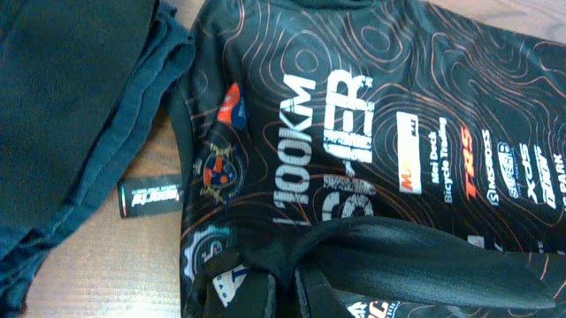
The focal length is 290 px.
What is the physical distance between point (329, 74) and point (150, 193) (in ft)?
0.654

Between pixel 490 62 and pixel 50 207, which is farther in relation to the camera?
pixel 490 62

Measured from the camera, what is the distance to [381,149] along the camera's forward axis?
286mm

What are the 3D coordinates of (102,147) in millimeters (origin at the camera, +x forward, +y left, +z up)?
(176, 113, 7)

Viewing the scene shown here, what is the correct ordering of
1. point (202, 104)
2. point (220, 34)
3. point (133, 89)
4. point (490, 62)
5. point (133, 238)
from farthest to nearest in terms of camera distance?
point (490, 62) → point (220, 34) → point (202, 104) → point (133, 238) → point (133, 89)

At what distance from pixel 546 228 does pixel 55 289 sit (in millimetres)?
466

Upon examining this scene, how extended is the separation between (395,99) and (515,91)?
187mm

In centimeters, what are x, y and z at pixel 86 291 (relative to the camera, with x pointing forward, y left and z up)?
(19.3, 13.5, -9.0)

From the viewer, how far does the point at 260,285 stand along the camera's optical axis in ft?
0.218

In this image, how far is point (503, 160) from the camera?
328 mm

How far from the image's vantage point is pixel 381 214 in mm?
268

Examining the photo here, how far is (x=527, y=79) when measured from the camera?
0.377m

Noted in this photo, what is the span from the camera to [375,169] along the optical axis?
279mm

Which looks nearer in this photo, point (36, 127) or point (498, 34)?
point (36, 127)

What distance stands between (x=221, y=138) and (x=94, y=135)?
0.088 m

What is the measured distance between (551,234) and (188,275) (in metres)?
0.384

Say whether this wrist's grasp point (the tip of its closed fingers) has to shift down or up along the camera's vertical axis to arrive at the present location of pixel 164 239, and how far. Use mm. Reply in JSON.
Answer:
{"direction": "down", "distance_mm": 26}

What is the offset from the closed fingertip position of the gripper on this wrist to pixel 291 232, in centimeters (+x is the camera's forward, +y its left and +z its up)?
(14.6, -0.6, -2.8)

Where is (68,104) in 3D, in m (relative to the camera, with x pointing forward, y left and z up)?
(0.164, 0.125, 0.032)

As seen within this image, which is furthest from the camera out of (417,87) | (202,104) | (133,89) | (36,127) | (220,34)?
(417,87)

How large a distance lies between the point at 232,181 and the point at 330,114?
0.386 ft

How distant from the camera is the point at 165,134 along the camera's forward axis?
23.4 centimetres

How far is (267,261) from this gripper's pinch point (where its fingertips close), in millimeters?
17

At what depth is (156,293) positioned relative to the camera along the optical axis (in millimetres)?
204

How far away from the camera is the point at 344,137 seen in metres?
0.278

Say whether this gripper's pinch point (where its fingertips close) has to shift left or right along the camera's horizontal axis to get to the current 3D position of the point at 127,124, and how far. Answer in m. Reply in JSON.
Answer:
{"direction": "left", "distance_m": 0.100}

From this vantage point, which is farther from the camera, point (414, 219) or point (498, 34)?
point (498, 34)
